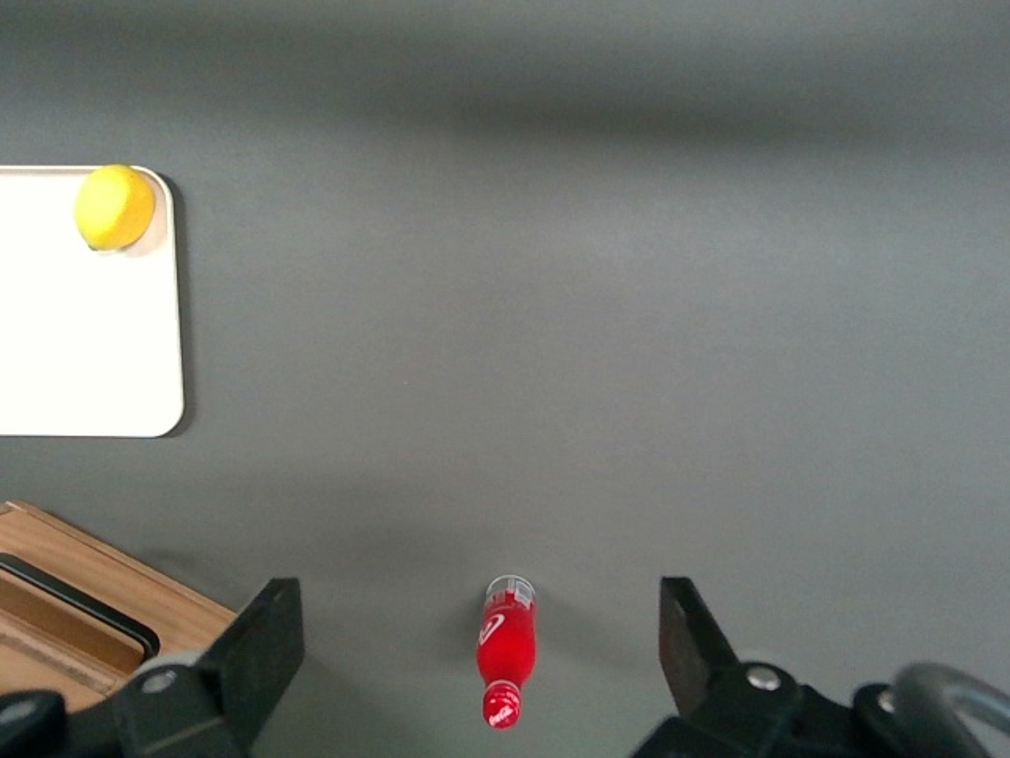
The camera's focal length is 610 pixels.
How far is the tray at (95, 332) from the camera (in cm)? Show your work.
Real size ≈ 26.6 cm
Opposite edges: (93, 166), (93, 436)
Size in the image = 436 - 166 = 270 px
Depth = focal length × real size / size in the image = 610 × 26.6 / 270 = 60.1 cm
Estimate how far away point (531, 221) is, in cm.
60.1
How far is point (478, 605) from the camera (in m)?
0.633
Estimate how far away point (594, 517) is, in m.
0.624
